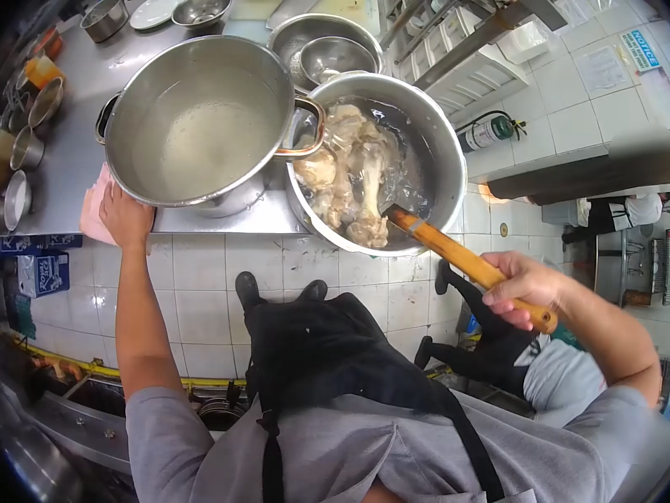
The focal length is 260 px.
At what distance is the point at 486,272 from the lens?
287 mm

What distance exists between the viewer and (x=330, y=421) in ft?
0.708

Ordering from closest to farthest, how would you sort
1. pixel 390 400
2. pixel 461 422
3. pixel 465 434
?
pixel 465 434 < pixel 461 422 < pixel 390 400

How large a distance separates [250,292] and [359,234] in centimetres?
102.5

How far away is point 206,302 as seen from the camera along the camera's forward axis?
3.990 feet

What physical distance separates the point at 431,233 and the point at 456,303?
1.548 metres

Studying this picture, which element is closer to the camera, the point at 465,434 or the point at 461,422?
the point at 465,434

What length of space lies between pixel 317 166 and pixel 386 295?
124.0 centimetres

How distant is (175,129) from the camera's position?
29.6 centimetres

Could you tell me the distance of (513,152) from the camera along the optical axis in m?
1.160

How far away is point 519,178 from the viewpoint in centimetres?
171.7

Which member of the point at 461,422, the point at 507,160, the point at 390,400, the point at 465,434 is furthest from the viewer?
the point at 507,160

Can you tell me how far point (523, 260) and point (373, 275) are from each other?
4.011 ft

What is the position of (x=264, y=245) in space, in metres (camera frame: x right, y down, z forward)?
(-0.364, -0.032, 1.301)

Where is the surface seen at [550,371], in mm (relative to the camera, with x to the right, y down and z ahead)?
(787, 449, 616)

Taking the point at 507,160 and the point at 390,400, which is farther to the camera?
the point at 507,160

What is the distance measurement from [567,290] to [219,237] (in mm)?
1354

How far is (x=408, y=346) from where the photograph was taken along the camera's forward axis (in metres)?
1.543

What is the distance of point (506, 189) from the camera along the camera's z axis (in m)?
1.733

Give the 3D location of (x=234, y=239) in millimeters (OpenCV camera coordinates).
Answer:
(-512, -58, 1248)

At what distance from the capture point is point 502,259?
289mm

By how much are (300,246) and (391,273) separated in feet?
1.844
